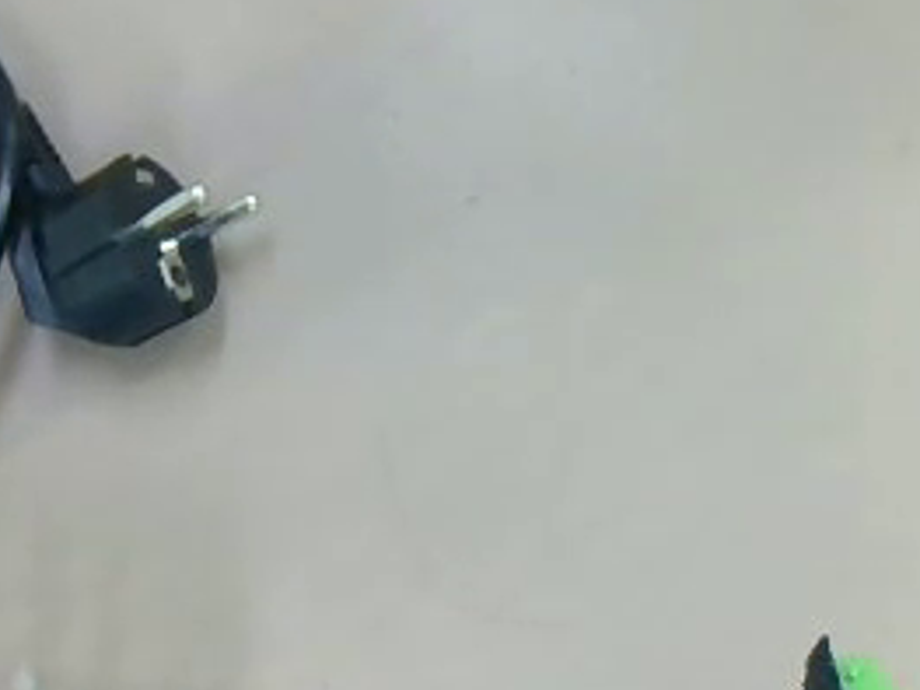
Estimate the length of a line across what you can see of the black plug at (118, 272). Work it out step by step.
Physical span ≈ 3.9 cm
Edges: (95, 337), (159, 166)
Apparent span = √((159 − 95)² + (337 − 166)²) = 183 px
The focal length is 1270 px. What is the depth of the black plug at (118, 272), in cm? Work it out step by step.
Distance from the camera = focal length × physical span ÷ apparent span = 1270 × 3.9 ÷ 183 = 27.1 cm
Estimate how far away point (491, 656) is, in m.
0.28
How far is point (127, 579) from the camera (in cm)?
28.4
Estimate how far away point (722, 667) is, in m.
0.28
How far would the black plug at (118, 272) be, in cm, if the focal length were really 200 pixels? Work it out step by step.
Distance from the camera = focal length × physical span ÷ apparent span = 200 × 3.9 ÷ 183 = 4.3 cm
